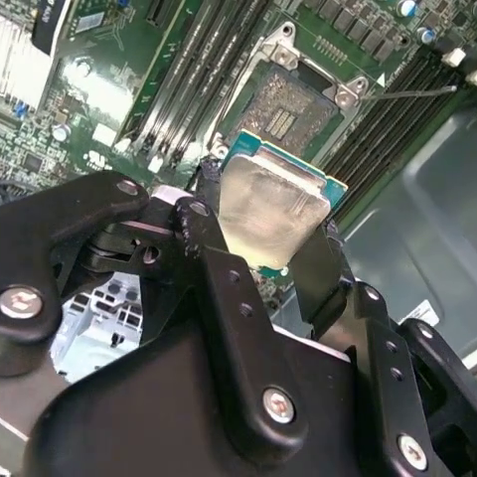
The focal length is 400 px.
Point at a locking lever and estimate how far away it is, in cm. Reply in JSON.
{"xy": [407, 92], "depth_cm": 24.2}
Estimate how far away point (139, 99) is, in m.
0.221
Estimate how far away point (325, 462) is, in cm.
6.5
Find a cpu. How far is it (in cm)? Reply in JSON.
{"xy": [271, 204], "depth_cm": 14.4}
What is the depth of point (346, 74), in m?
0.239
